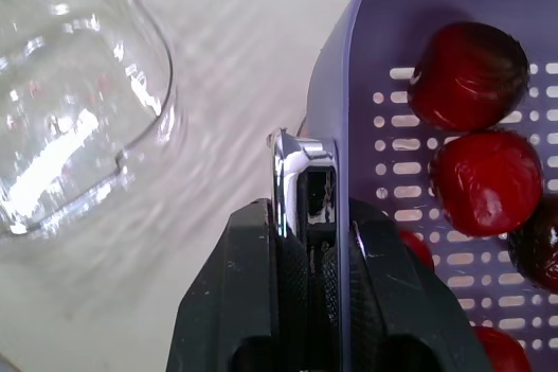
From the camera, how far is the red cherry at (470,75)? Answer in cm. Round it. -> That's 11 cm.
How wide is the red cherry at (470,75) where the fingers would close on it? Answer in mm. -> Around 29 mm, I'd say.
